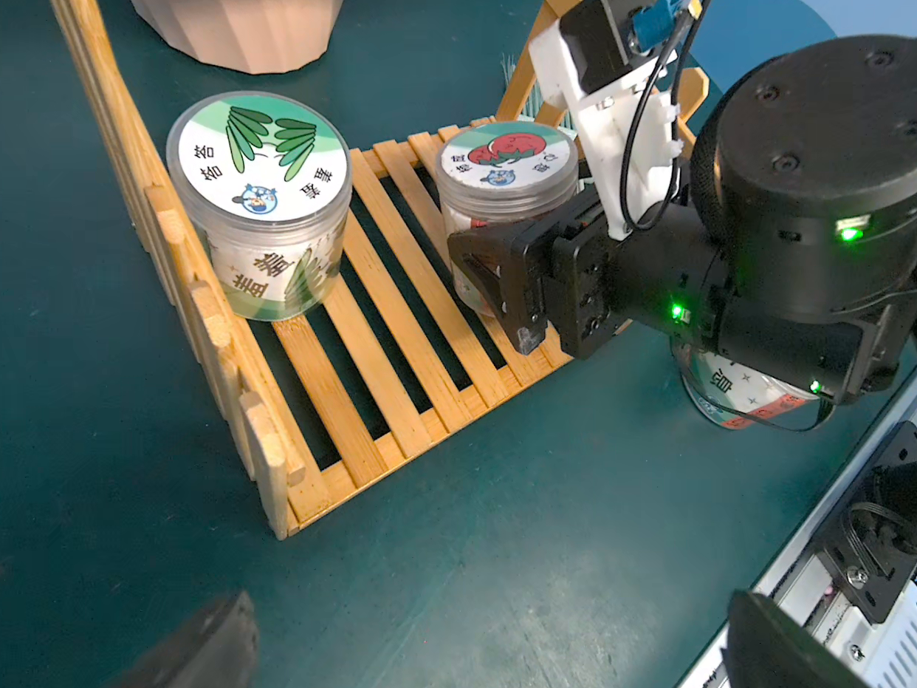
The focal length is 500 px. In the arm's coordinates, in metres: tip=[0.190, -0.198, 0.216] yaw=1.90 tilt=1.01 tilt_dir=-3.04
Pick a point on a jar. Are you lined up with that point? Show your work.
Jar: at (259, 159)
Where the gripper would land if it went straight down: (358, 613)
Gap right in the picture ≈ -0.081 m
Gap up in the picture ≈ 0.175 m
Picture right, in the arm's axes = (cos(yaw), sin(yaw)) = (cos(1.90), sin(1.90)) = (-0.323, 0.946)
Picture up, in the arm's axes = (-sin(yaw), cos(yaw)) = (-0.946, -0.323)
Move = gap right × picture right + gap up × picture up = -0.081 × (-0.323, 0.946) + 0.175 × (-0.946, -0.323) = (-0.139, -0.133) m
Target = tip + move = (0.190, -0.198) + (-0.139, -0.133) = (0.051, -0.331) m
Length of the move = √((-0.139)² + (-0.133)²) = 0.192 m
Lined up (within 0.02 m)? 0.192 ≥ 0.02, so no
